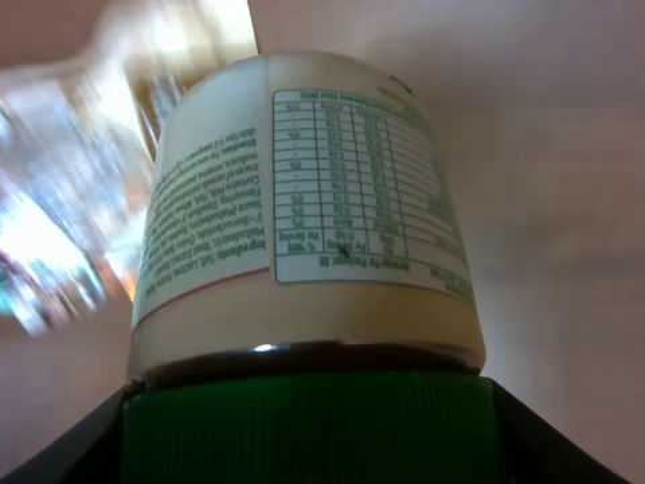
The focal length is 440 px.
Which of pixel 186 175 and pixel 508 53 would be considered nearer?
pixel 186 175

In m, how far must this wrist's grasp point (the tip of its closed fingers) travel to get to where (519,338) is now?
0.192

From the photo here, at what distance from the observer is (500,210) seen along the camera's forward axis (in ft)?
0.737

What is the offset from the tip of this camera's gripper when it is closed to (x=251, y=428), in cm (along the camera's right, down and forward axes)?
(-1.0, -1.1, -4.1)

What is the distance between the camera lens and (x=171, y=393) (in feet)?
0.202

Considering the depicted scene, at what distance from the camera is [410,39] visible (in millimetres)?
205

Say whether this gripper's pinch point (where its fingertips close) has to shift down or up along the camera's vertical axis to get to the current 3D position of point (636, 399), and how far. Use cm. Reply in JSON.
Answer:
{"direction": "down", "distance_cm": 5.7}

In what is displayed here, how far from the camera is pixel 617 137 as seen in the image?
199 mm

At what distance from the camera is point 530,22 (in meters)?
0.190

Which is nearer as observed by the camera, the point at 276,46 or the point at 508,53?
the point at 508,53

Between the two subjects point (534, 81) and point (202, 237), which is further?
point (534, 81)

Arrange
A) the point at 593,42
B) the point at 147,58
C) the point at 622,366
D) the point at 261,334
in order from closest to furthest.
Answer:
the point at 261,334 < the point at 593,42 < the point at 147,58 < the point at 622,366

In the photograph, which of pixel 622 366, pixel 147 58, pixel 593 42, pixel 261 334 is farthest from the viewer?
pixel 622 366

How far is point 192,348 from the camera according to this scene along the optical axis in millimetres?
61

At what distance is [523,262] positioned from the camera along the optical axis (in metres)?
0.232

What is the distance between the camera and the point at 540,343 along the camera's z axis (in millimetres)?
248

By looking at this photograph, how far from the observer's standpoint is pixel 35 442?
0.415 meters

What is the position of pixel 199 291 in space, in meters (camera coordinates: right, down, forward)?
(-0.018, 0.007, 0.064)

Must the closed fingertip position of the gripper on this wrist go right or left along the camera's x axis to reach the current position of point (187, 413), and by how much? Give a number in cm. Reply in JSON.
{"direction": "left", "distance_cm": 1.9}

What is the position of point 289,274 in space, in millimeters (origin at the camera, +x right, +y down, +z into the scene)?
(-5, 5, 61)

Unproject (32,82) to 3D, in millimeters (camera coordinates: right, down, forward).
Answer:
(-164, -90, 246)

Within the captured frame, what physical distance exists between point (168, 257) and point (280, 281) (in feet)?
0.070

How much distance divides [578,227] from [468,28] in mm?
113

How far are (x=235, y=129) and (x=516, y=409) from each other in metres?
0.068

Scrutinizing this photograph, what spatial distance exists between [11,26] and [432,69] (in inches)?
9.52

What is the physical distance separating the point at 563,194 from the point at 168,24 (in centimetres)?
21.0

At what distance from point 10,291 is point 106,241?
9.0 centimetres
